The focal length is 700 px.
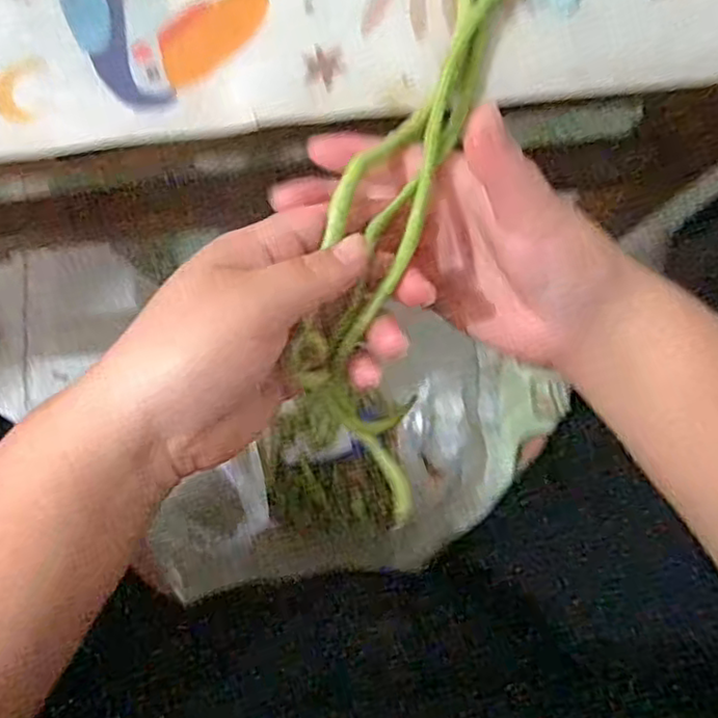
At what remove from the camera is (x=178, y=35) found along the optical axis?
300 mm

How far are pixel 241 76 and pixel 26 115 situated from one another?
3.86 inches

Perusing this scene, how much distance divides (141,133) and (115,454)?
147 mm

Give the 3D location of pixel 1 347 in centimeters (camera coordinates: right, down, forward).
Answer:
(-41.7, -1.3, 77.9)

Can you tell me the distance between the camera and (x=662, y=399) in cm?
29.6

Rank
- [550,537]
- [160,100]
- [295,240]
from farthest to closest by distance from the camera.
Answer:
[550,537] → [160,100] → [295,240]

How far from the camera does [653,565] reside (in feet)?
1.30

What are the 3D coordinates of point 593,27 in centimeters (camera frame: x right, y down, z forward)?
(10.9, -15.6, 32.1)

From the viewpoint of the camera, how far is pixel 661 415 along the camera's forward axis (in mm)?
300

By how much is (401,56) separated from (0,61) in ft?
0.60

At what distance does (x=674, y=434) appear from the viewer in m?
0.30

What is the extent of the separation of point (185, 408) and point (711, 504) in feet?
0.73

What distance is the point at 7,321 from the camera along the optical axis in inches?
30.59

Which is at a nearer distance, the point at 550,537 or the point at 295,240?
the point at 295,240

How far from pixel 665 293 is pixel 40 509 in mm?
247

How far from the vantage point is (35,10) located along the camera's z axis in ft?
0.97

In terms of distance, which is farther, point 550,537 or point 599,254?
point 550,537

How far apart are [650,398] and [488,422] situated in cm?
49.7

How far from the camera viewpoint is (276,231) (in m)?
0.26

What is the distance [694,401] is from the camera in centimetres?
29.2

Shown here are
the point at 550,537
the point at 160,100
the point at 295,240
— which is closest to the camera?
the point at 295,240

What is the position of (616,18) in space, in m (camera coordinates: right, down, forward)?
(0.120, -0.161, 0.323)
